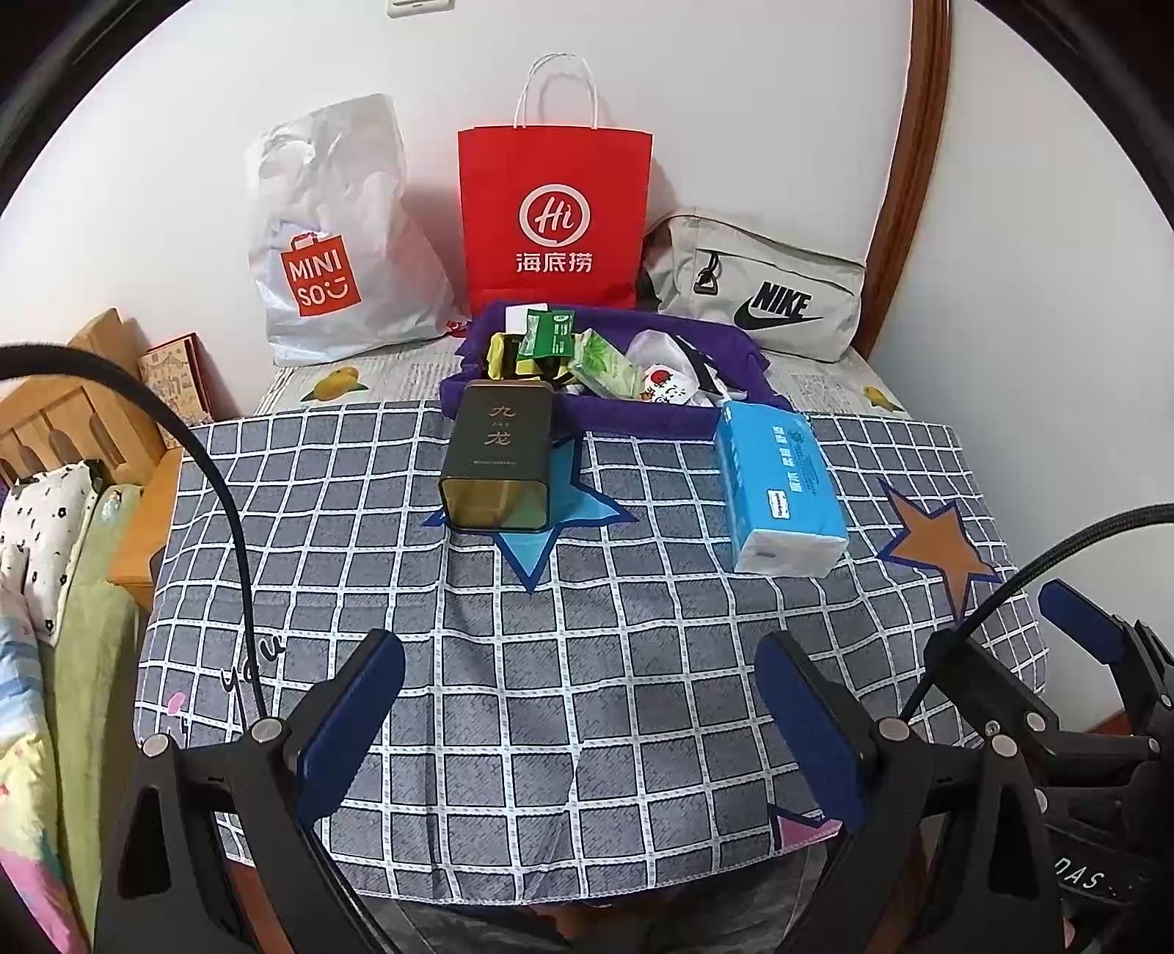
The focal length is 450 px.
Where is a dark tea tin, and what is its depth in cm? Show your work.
Pixel: (500, 461)
Edge pixels: (446, 453), (549, 456)
Span in pixels = √((549 - 446)² + (456 - 453)²) = 103 px
Real span ≈ 7.7 cm
Distance from the camera = focal length × real span / span in pixels = 450 × 7.7 / 103 = 33.6 cm
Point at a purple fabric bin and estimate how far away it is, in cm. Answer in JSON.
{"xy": [659, 423], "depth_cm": 42.4}
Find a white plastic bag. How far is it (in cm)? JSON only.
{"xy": [330, 241], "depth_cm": 36.2}
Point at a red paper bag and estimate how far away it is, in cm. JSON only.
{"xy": [555, 212], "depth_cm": 46.0}
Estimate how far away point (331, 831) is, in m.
0.20
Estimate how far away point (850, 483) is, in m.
0.42
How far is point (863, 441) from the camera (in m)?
0.46
